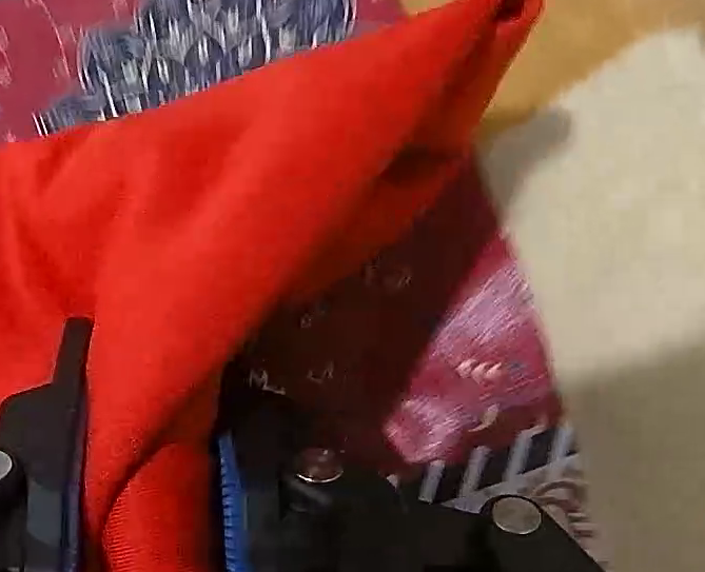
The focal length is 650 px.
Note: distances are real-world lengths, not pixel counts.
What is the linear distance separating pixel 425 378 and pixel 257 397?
5.6 centimetres

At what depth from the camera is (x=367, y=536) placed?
7.5 centimetres

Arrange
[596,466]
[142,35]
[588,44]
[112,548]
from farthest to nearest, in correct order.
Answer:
[142,35] → [588,44] → [596,466] → [112,548]

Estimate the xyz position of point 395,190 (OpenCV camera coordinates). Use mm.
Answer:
(9, -19, 129)

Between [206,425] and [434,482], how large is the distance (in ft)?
0.214

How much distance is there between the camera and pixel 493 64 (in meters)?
0.121

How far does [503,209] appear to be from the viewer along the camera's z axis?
15.5 centimetres

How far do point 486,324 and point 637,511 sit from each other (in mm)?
57

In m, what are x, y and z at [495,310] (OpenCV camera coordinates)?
(0.034, 0.006, 0.149)

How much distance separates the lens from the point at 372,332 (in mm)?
150

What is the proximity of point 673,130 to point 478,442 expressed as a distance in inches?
3.65

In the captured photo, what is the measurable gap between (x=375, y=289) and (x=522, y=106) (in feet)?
0.200

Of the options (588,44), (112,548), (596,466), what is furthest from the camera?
(588,44)

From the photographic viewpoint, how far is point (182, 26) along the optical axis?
186 mm

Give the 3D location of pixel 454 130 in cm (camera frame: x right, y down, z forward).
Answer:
(2.1, -3.0, 12.7)

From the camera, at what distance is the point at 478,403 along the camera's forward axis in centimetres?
14.4

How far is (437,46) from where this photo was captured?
111 mm

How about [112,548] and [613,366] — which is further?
[613,366]

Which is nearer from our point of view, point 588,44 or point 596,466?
point 596,466

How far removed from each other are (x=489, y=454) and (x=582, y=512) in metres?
0.026

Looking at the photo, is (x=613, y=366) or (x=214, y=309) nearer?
(x=214, y=309)

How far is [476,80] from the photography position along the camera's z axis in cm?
12.2

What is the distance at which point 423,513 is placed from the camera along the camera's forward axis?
86mm
